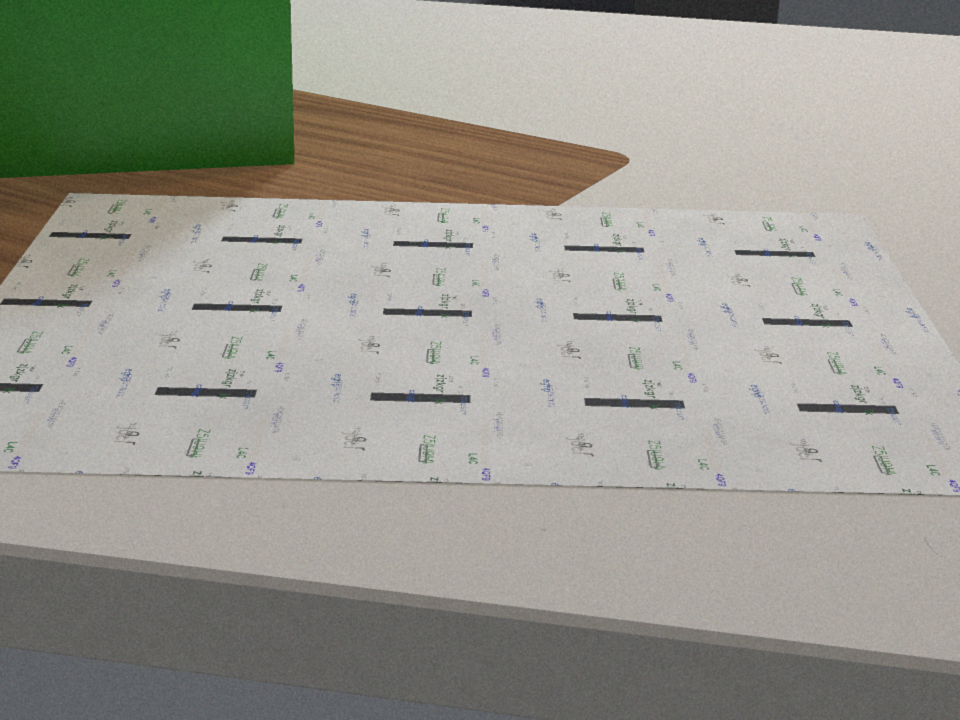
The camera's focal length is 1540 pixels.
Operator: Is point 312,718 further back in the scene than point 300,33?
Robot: Yes.
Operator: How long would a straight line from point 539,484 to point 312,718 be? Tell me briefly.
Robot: Estimated: 1.327 m.
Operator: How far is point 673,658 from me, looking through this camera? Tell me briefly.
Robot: It's roughly 0.336 m from the lens.
